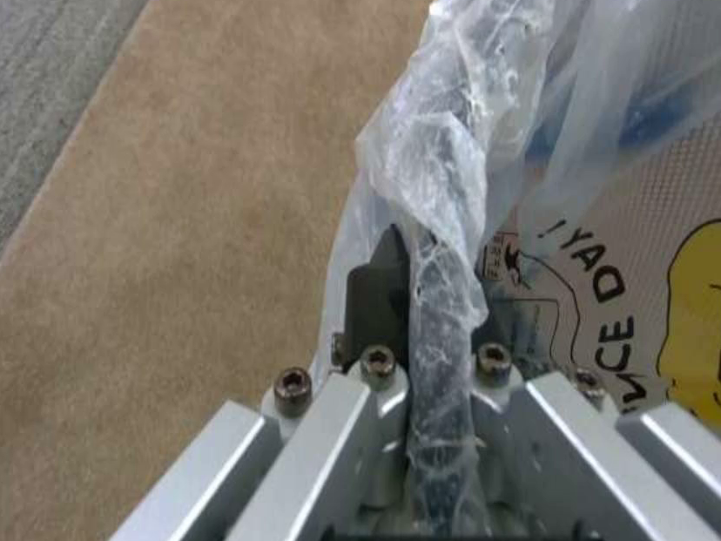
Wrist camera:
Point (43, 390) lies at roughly 42.0 cm from the camera.
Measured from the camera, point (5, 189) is 49.1 cm away.
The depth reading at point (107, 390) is 43.1 cm.
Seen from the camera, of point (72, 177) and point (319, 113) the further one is point (319, 113).
